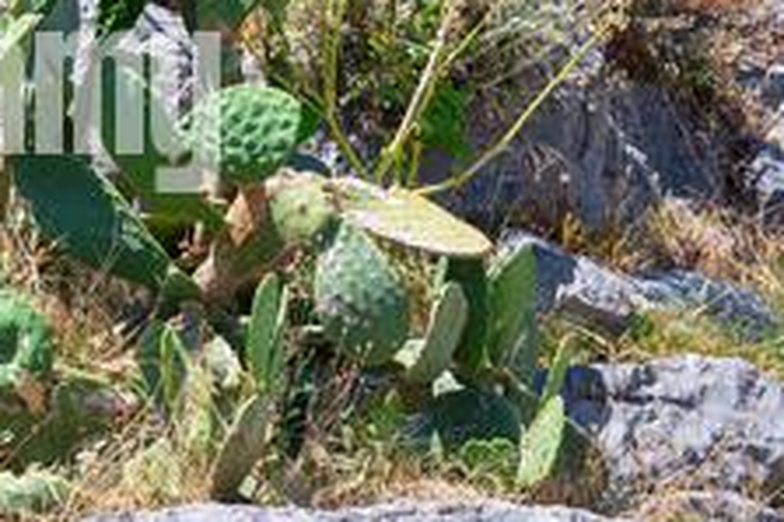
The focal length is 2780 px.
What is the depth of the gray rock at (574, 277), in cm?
710.9
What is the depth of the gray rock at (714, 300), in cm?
739.8
